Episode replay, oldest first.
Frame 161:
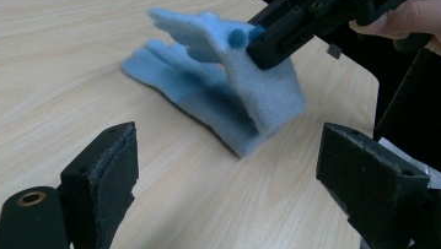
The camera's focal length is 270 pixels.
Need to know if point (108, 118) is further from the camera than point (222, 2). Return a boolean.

False

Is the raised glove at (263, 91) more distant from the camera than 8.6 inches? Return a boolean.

False

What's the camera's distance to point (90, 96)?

Approx. 7.0 inches

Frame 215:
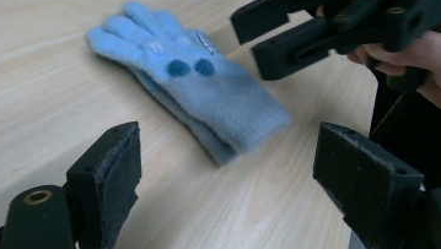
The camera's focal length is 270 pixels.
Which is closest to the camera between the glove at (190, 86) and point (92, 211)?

Point (92, 211)

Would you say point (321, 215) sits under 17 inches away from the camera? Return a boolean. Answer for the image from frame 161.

True

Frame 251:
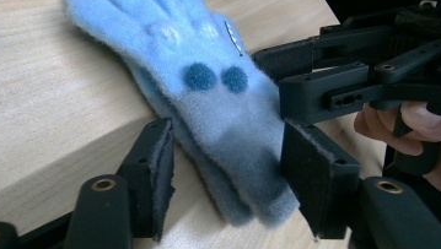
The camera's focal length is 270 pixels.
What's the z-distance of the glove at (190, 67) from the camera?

Approx. 4.2 inches

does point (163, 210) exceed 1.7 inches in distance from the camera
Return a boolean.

True

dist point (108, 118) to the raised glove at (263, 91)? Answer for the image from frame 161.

Approx. 4.0 inches

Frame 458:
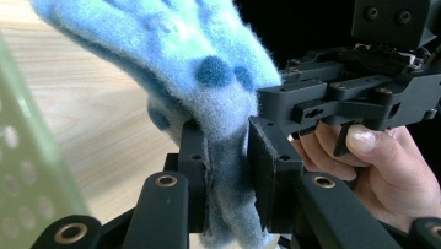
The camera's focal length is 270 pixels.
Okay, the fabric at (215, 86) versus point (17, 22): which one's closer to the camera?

The fabric at (215, 86)

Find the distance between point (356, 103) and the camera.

Approx. 5.2 inches

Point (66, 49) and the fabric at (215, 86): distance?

Approx. 7.3 inches

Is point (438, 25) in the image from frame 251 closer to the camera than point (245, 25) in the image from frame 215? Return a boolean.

True

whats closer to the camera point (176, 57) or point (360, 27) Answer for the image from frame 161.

Point (360, 27)

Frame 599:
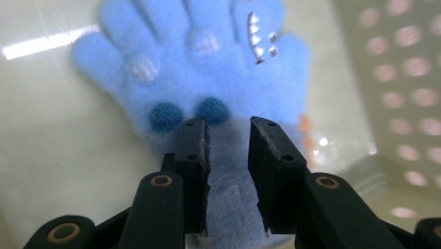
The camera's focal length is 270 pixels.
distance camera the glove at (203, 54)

Approx. 3.7 inches

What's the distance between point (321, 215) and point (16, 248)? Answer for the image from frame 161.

Approx. 7.3 inches

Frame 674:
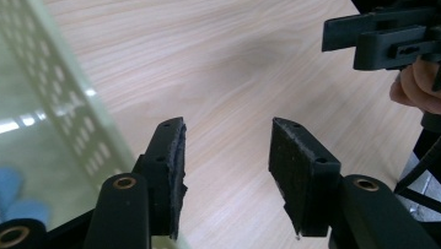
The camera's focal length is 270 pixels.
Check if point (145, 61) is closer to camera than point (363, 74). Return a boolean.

True

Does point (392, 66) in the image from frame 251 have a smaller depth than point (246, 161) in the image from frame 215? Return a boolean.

True

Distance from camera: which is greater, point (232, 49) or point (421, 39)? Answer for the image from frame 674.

Point (232, 49)

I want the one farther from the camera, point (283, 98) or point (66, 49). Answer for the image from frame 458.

Point (66, 49)

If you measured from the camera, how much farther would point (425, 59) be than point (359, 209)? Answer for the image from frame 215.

Approx. 3.5 inches

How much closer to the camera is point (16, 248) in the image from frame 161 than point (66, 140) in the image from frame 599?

2.9 inches

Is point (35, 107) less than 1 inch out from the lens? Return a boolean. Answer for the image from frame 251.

False

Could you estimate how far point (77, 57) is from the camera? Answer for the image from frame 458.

Approx. 8.8 inches

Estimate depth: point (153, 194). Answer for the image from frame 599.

Approx. 2.5 inches

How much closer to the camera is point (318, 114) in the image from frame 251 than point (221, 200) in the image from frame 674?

4.0 inches

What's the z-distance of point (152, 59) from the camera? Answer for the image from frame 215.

Approx. 6.0 inches

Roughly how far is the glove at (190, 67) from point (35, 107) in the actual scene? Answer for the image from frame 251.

Approx. 2.2 inches

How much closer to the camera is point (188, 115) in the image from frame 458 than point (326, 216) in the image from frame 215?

3.5 inches

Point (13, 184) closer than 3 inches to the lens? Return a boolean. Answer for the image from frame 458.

False

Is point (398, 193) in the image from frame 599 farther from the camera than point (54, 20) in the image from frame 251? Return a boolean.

True

